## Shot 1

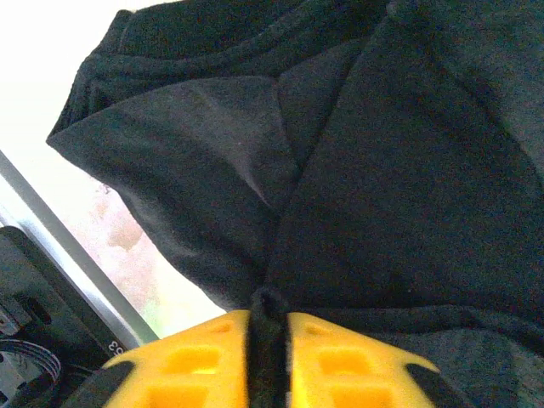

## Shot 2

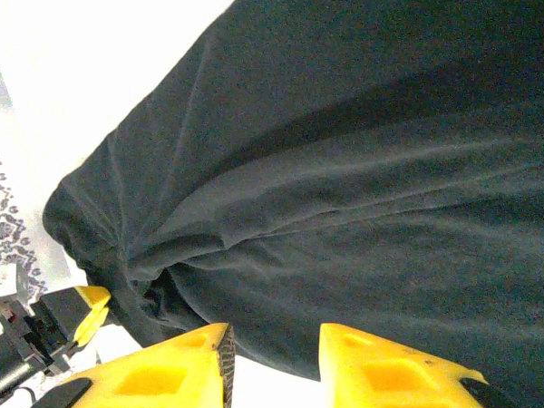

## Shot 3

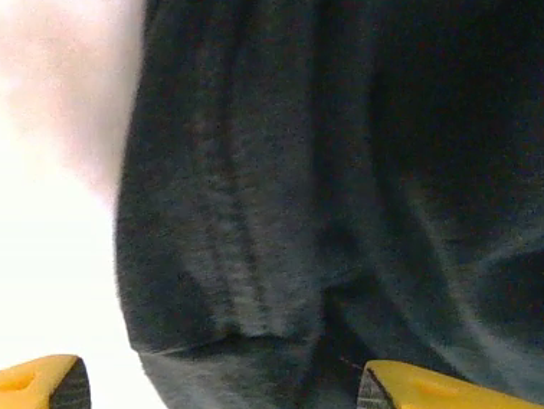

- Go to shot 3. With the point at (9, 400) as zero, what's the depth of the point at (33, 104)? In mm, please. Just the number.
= 43
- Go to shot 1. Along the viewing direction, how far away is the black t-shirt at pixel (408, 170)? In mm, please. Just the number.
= 124
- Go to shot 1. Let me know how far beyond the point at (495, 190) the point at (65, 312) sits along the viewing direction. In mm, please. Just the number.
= 42
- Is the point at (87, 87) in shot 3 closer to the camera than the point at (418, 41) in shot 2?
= yes
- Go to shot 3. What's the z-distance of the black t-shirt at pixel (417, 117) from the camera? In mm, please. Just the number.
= 126
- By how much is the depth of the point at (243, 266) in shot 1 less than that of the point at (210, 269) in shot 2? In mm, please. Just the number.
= 140
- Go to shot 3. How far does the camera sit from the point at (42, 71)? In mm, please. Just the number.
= 112
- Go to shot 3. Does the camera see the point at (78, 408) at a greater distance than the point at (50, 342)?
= no
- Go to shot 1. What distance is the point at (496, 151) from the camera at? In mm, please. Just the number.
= 120
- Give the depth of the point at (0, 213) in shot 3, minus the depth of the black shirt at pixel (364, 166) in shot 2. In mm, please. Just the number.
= -26
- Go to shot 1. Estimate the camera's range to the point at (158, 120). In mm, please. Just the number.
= 124
